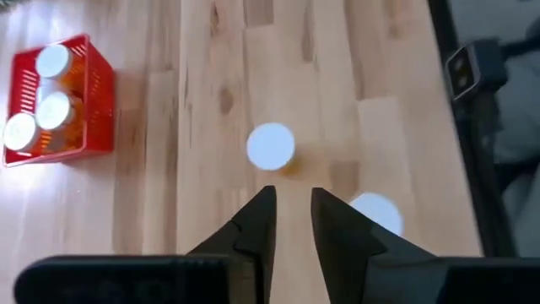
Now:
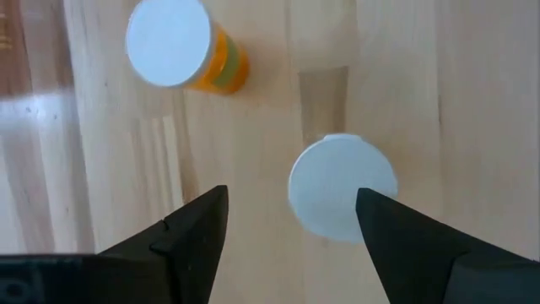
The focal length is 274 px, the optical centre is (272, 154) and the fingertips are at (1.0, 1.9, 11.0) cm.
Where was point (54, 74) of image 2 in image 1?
[164, 159]
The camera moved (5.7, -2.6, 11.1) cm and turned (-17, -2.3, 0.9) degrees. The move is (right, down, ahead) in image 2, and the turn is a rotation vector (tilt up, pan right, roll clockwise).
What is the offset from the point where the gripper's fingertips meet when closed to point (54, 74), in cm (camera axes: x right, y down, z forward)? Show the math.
Match in image 1: (164, 159)
Lens distortion: small
Corrected for the turn = (164, 159) rotated by (17, 2.3, -0.9) degrees = (172, 78)
Parallax in x = 172 - 54 = 118 px
Pixels from centre = 172 - 272 = -100 px
Depth = (focal length · move right - pixels from centre · move ahead) / parallax = (274 · 5.7 - (-100) · 11.1) / 118 = (1561.8 - (-1110)) / 118 = 2671.8 / 118 = 22.6 cm
Right of the camera ≈ -18.2 cm
Down from the camera ≈ -6.7 cm
From the fingertips = (right, down, depth) - fingertips = (-18.2, -6.7, 22.6) - (1.0, 1.9, 11.0) = (-19.2, -8.6, 11.6) cm
Between the fingers? no
